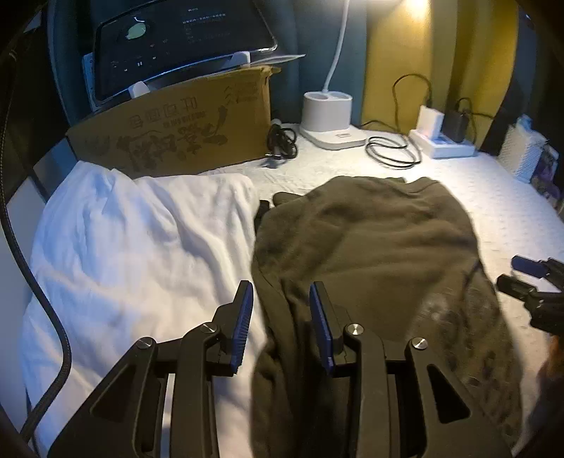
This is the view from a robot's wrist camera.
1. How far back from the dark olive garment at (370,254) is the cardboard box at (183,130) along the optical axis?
roughly 0.059 m
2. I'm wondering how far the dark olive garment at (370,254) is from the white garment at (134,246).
roughly 0.188 m
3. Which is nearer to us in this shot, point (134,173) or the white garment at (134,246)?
the white garment at (134,246)
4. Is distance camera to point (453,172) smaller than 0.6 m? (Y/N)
Y
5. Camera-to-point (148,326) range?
roughly 0.110 m
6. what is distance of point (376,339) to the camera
roughly 0.068 m
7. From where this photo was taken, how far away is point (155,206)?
roughly 0.168 m
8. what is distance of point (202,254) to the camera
roughly 0.158 m
